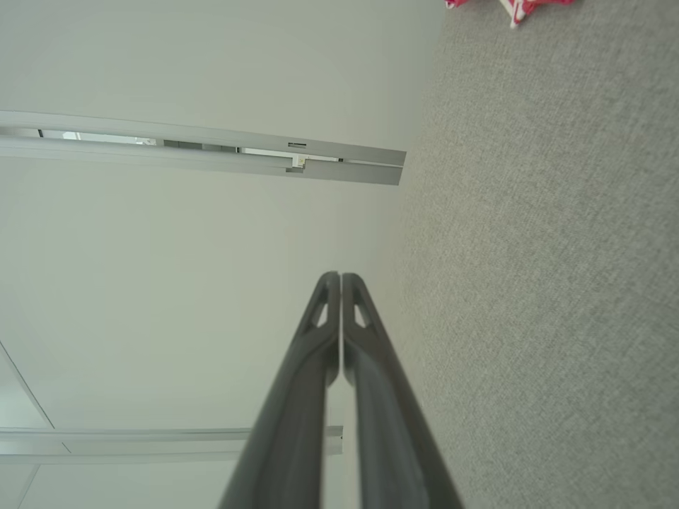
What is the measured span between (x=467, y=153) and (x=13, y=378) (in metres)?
1.309

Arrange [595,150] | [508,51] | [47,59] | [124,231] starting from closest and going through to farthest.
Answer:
[595,150] < [508,51] < [47,59] < [124,231]

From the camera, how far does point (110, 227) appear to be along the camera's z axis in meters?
0.741

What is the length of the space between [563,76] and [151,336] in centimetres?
103.1

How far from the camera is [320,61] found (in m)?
0.611

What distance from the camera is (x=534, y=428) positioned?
0.582ft

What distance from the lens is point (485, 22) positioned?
0.799ft

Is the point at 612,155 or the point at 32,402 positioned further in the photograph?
the point at 32,402

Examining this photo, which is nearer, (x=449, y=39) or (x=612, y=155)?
(x=612, y=155)

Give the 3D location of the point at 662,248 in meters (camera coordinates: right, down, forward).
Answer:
(0.116, -0.002, 0.125)

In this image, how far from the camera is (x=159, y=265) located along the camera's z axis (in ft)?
2.653

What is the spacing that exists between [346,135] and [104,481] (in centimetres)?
134.3

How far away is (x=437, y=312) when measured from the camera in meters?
0.281

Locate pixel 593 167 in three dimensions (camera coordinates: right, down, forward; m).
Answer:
(0.111, -0.038, 0.153)

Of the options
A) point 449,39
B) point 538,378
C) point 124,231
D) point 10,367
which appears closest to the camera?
point 538,378

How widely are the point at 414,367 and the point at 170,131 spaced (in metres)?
0.610

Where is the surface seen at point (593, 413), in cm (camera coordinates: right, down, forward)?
(10.7, 6.7, 14.7)

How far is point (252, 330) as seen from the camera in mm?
953

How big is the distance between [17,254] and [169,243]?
13.76 inches

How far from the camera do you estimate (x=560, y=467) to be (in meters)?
0.161

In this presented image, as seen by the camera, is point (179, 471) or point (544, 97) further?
point (179, 471)

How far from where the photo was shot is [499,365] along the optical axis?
8.04 inches

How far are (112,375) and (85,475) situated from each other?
0.452 m
